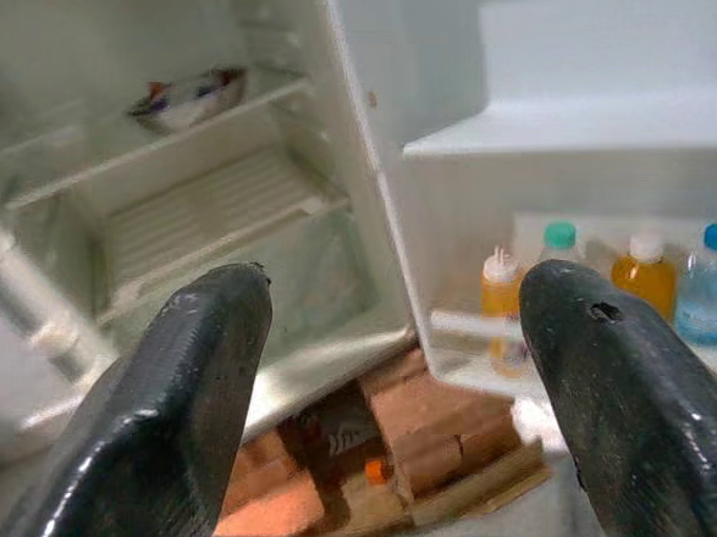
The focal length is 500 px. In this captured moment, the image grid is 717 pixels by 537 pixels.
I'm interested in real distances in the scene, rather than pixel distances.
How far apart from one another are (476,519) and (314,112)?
2.220 ft

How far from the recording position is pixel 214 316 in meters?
0.073

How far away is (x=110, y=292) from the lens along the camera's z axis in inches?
25.93

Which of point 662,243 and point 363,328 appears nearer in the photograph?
point 662,243

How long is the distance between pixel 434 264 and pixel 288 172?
350 mm

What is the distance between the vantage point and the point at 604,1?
367mm

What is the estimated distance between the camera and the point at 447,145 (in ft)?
1.443

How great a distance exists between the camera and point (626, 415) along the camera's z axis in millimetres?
65

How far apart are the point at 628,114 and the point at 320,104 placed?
0.373m

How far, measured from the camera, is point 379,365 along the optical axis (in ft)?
2.673

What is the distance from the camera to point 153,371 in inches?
2.47

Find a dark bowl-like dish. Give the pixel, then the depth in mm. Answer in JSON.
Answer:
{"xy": [187, 99], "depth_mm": 564}

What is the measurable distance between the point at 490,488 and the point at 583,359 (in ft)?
2.670

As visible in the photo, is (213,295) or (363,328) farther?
(363,328)

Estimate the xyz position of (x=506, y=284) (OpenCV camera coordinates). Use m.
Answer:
(0.160, 0.018, 0.531)

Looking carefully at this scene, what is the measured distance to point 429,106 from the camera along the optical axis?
46.6 centimetres

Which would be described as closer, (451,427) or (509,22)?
(509,22)

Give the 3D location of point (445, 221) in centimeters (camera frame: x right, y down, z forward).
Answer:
(9.3, -5.1, 52.7)
